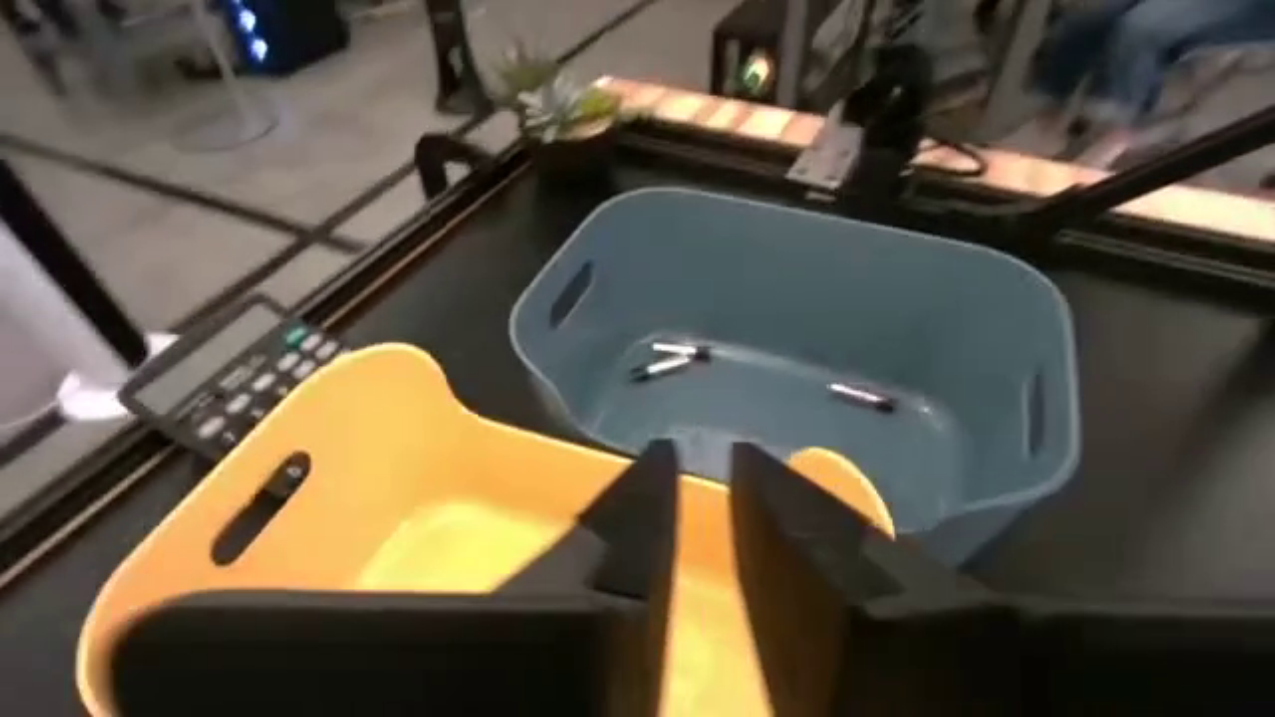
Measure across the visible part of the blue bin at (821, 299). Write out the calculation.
Physical span: about 29.7 cm
Opposite edges: (551, 262), (1077, 442)
Span in the image = sqrt((1077 - 551)^2 + (442 - 262)^2) = 556 px
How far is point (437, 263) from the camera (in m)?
0.62
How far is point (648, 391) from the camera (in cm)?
48.6
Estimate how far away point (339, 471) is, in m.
0.34
